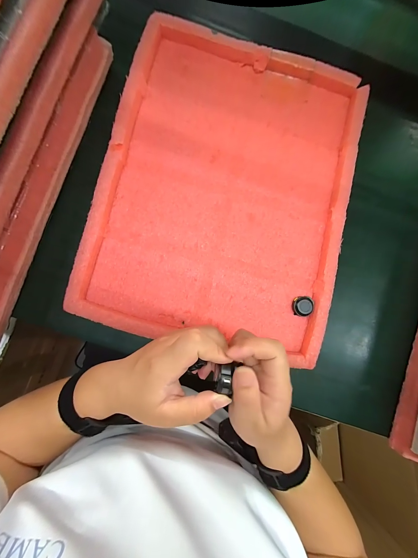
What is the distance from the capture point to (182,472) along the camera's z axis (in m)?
0.21

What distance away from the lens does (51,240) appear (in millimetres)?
572

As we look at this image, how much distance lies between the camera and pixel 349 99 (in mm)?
359

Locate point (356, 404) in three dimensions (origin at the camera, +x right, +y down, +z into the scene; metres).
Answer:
(0.237, 0.201, 0.350)

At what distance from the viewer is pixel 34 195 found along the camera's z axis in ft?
0.95

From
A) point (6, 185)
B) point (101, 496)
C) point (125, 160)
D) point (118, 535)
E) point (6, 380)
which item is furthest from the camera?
point (6, 380)

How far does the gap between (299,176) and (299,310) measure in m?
0.21

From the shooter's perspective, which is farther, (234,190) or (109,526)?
(234,190)

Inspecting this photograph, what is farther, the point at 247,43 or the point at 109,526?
the point at 247,43

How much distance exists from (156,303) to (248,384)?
187mm

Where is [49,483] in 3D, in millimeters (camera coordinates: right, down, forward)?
(-134, 172, 184)

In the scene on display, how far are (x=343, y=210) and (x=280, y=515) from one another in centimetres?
38.4

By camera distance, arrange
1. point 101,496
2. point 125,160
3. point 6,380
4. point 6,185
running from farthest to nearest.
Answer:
point 6,380 → point 125,160 → point 6,185 → point 101,496

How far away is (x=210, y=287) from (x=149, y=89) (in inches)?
12.45

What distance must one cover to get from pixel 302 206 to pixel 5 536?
443 mm

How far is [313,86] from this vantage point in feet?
1.16

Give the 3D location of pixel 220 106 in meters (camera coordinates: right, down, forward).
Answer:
(0.018, -0.272, 0.344)

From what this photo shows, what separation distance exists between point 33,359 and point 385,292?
0.92 m

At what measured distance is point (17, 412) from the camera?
25.3 cm

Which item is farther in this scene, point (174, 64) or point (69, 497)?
point (174, 64)

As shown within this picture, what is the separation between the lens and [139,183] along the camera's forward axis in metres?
0.33

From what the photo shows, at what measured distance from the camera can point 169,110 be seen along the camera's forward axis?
337mm

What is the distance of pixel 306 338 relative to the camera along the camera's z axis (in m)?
0.32
